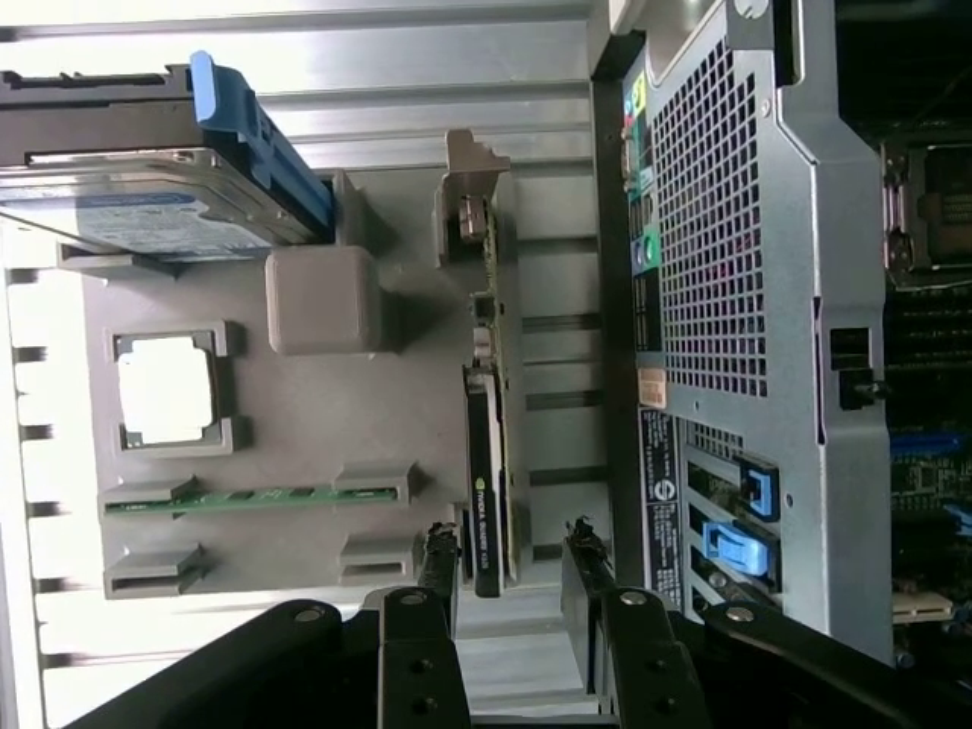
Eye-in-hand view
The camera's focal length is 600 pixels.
How wide is the grey holder tray from the gripper's point of view?
About 1.3 inches.
checking depth order, the gpu or the grey holder tray nearer the camera?
The grey holder tray.
how far apart the grey holder tray located at (321, 304) and the gpu located at (486, 457)
About 3.8 inches.
